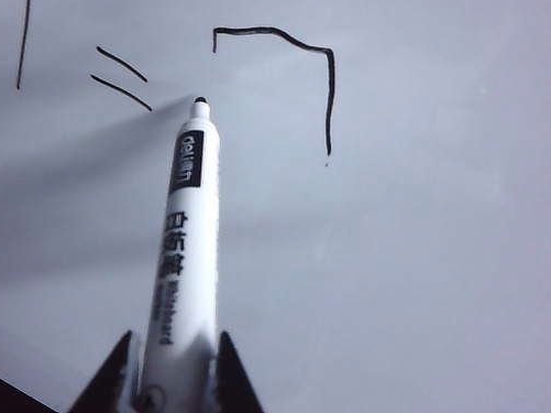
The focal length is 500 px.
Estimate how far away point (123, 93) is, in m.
0.213
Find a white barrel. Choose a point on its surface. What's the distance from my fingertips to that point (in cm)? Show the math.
Where the fingertips would meet: pixel (178, 342), depth ≈ 9.6 cm
White barrel: pixel (183, 289), depth ≈ 11.1 cm
Forward = object depth − fingertip depth = 11.1 − 9.6 = 1.5 cm
Right of the fingertips ≈ 0.0 cm
Down from the fingertips ≈ -0.6 cm
Straight-line distance = √(forward² + right² + down²) = √(1.5² + 0.0² + (-0.6)²) = 1.6 cm
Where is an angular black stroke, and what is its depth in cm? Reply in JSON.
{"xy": [261, 30], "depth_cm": 17.7}
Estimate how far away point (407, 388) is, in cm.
23.6
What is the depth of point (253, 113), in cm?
19.5
